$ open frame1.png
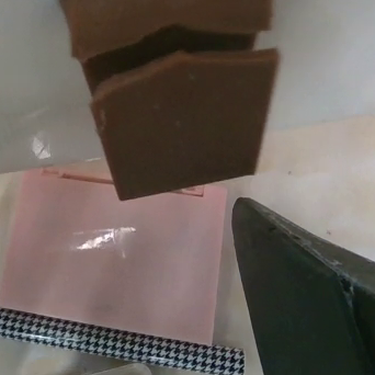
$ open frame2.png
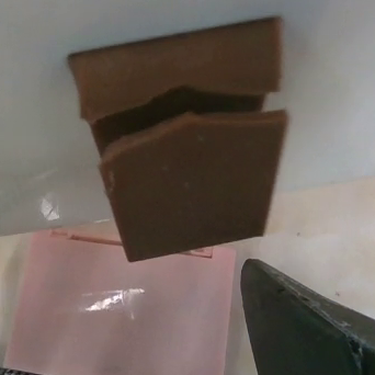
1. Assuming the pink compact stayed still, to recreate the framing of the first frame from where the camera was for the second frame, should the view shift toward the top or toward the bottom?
Toward the bottom.
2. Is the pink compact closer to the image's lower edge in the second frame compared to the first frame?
Yes.
